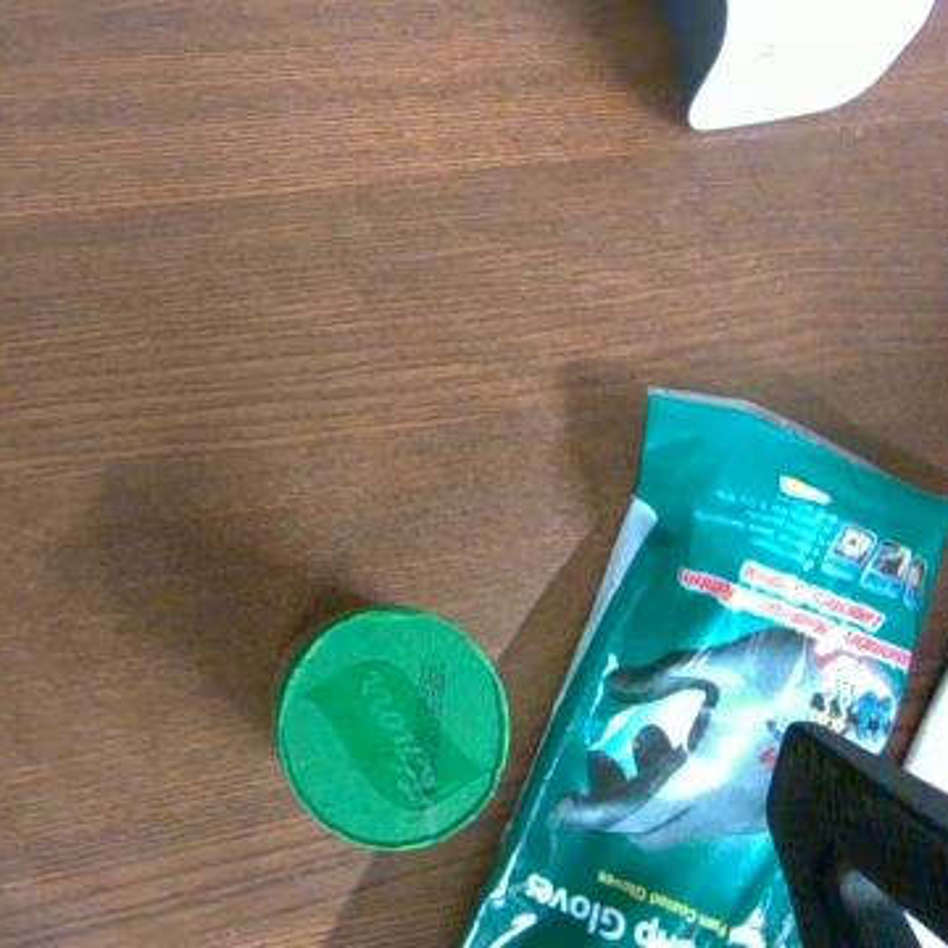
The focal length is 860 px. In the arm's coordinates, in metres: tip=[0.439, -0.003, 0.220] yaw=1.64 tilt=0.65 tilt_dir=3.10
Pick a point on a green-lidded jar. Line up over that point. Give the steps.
Green-lidded jar: at (393, 730)
Spot straight below the gripper: (306, 695)
Offset right in the image: about 0.025 m
Offset up in the image: about -0.010 m
Image right, in the arm's axes = (cos(yaw), sin(yaw)) = (cos(1.64), sin(1.64)) = (-0.069, 0.998)
Image up, in the arm's axes = (-sin(yaw), cos(yaw)) = (-0.998, -0.069)
Move = offset right * image right + offset up * image up = 0.025 * (-0.069, 0.998) + (-0.010) * (-0.998, -0.069) = (0.008, 0.026) m
Target = tip + move = (0.439, -0.003) + (0.008, 0.026) = (0.447, 0.023) m
Length of the move = sqrt(0.008^2 + 0.026^2) = 0.027 m
Lined up to begin with (within 0.02 m)? 0.027 >= 0.02, so no
